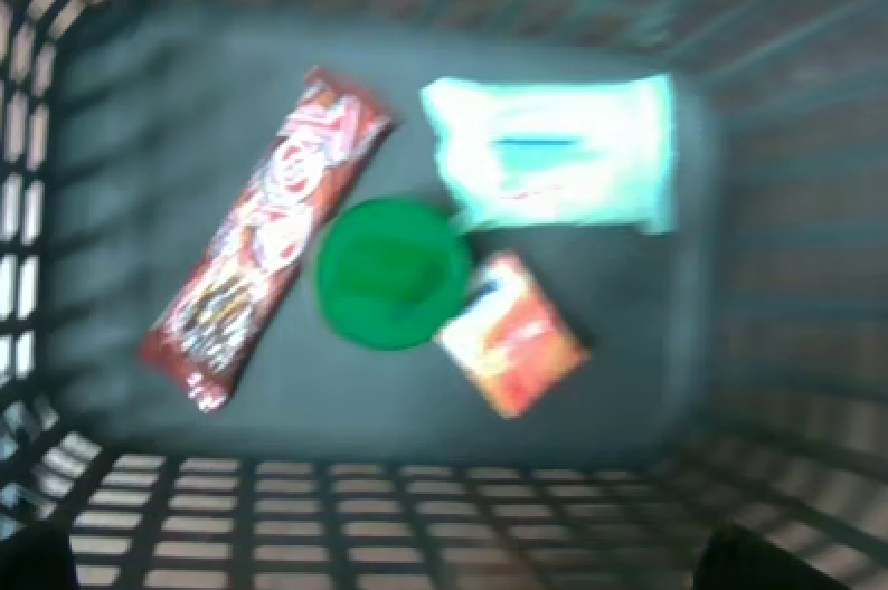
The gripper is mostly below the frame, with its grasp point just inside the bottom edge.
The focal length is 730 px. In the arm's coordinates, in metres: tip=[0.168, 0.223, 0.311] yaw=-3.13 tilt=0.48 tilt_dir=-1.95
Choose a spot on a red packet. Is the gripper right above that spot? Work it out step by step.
Red packet: pixel (200, 340)
Where the gripper would land: (269, 363)
Gap right in the picture ≈ -0.035 m
Gap up in the picture ≈ 0.013 m
Picture right, in the arm's axes = (cos(yaw), sin(yaw)) = (cos(-3.13), sin(-3.13)) = (-1.000, -0.012)
Picture up, in the arm's axes = (-sin(yaw), cos(yaw)) = (0.012, -1.000)
Move = gap right × picture right + gap up × picture up = -0.035 × (-1.000, -0.012) + 0.013 × (0.012, -1.000) = (0.035, -0.013) m
New position = tip + move = (0.168, 0.223) + (0.035, -0.013) = (0.203, 0.210) m
Length of the move = √(0.035² + (-0.013)²) = 0.037 m
Lined up (within 0.02 m)? 0.037 ≥ 0.02, so no
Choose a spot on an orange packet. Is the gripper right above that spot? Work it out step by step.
Orange packet: pixel (506, 340)
Where the gripper would land: (269, 363)
Gap right in the picture ≈ 0.119 m
Gap up in the picture ≈ 0.014 m
Picture right, in the arm's axes = (cos(yaw), sin(yaw)) = (cos(-3.13), sin(-3.13)) = (-1.000, -0.012)
Picture up, in the arm's axes = (-sin(yaw), cos(yaw)) = (0.012, -1.000)
Move = gap right × picture right + gap up × picture up = 0.119 × (-1.000, -0.012) + 0.014 × (0.012, -1.000) = (-0.119, -0.015) m
New position = tip + move = (0.168, 0.223) + (-0.119, -0.015) = (0.049, 0.208) m
Length of the move = √((-0.119)² + (-0.015)²) = 0.120 m
Lined up (within 0.02 m)? 0.120 ≥ 0.02, so no
